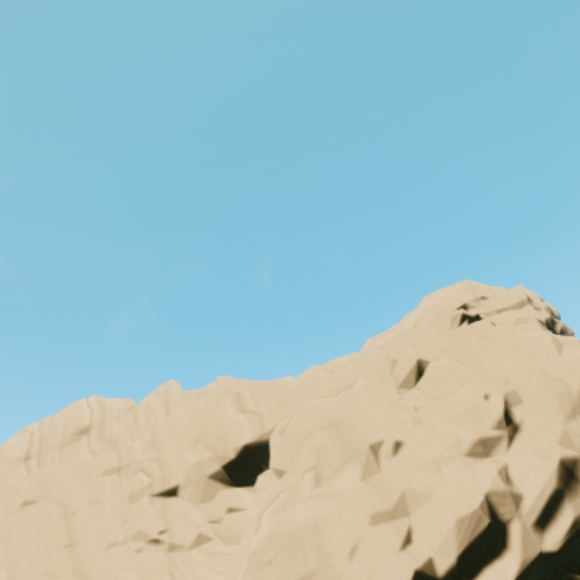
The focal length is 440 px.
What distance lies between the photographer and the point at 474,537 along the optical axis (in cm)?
959

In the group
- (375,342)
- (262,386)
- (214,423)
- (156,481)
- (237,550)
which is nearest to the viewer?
(237,550)

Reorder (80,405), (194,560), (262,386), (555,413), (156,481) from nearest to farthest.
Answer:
1. (555,413)
2. (194,560)
3. (156,481)
4. (262,386)
5. (80,405)

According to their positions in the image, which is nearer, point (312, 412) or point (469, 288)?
point (312, 412)

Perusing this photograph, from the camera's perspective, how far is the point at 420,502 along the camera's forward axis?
10.5m

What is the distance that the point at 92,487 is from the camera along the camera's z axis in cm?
1861

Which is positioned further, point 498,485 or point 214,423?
point 214,423

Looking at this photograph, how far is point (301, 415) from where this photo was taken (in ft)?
53.2

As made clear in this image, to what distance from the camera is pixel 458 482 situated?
10.5 metres

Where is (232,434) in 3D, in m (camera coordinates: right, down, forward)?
(-2.47, 6.46, 18.37)

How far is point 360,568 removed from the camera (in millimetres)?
9359

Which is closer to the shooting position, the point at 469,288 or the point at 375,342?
the point at 469,288

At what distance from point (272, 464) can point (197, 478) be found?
3915 millimetres

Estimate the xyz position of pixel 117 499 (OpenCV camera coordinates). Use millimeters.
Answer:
(-7296, 9089, 17809)

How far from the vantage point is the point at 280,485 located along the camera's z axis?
42.7ft

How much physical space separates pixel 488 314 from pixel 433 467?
860 centimetres

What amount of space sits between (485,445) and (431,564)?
3494 mm

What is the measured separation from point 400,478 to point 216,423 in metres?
10.5

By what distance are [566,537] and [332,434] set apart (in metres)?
6.46

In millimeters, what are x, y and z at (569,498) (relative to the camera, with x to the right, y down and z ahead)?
(7067, 5342, 10294)

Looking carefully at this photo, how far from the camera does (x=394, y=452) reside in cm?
1182

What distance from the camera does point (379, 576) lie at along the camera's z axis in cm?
913

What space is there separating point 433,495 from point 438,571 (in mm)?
1748
